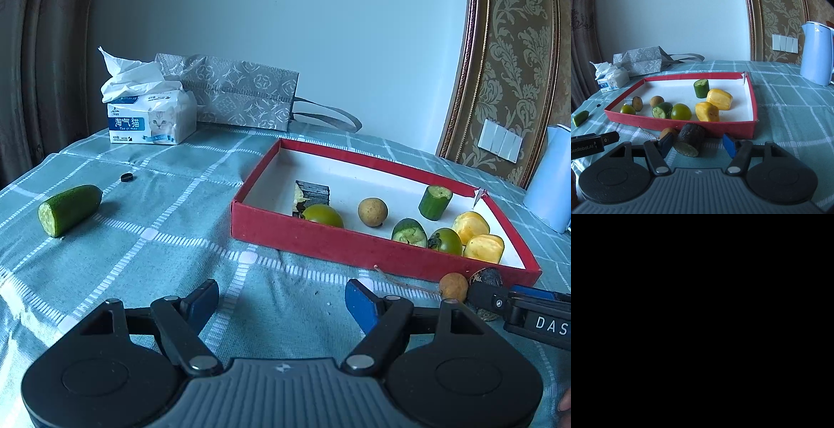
What's nearer the camera in this picture, the red tray at (735, 127) or the checked tablecloth at (793, 118)?
Answer:
the red tray
What's nearer the camera in this picture, point (736, 65) or the dark-skinned fruit chunk at (690, 141)?
Answer:
the dark-skinned fruit chunk at (690, 141)
What's nearer the camera in this picture, point (605, 78) or point (640, 42)?
Answer:
point (605, 78)
What's nearer the camera in this picture, point (733, 14) or point (716, 156)?
Answer:
point (716, 156)
